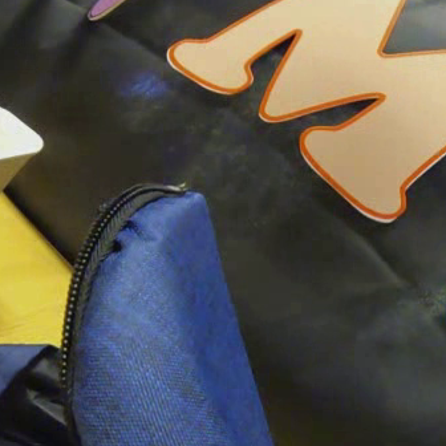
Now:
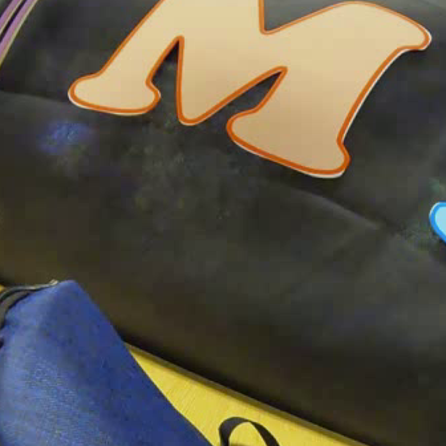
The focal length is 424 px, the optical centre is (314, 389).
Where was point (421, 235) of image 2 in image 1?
[442, 308]
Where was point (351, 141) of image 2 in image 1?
[414, 191]
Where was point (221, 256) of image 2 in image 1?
[239, 263]
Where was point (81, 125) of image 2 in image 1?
[164, 86]
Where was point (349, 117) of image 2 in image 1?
[423, 167]
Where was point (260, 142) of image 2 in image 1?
[326, 162]
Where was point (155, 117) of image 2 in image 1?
[237, 102]
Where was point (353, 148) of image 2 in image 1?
[414, 199]
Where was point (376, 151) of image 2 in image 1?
[434, 210]
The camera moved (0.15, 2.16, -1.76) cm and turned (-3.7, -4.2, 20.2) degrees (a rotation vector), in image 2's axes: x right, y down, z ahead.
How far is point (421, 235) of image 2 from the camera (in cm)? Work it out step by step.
Match in image 1: (442, 308)
Lens distortion: too large to triangulate
Depth by eye ≈ 49.4 cm
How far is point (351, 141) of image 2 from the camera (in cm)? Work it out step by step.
Match in image 1: (414, 191)
Lens distortion: too large to triangulate
Depth by eye ≈ 42.2 cm
